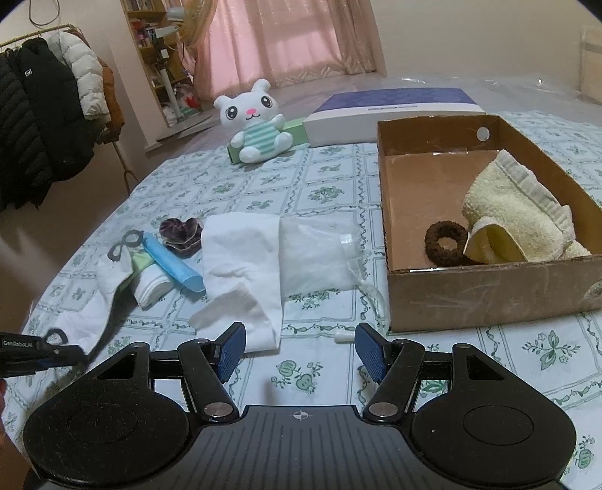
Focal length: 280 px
<question>In this picture, how far from the camera is the point at (134, 152) (mm)?</question>
<answer>1432 millimetres.</answer>
<question>In this picture, how far from the camera is the point at (110, 197) (mm)?</question>
<answer>1326 millimetres.</answer>
<question>In this picture, how far from the camera is the point at (241, 116) (mm)?</question>
<answer>496 millimetres.</answer>
<question>In this picture, how far from the camera is the point at (413, 186) (mm)?</question>
<answer>341 millimetres.</answer>
<question>In this picture, how far from the camera is the point at (437, 43) (mm)?</question>
<answer>892 millimetres.</answer>
<question>In this picture, how far from the camera is the point at (367, 111) (mm)?</question>
<answer>470 millimetres.</answer>
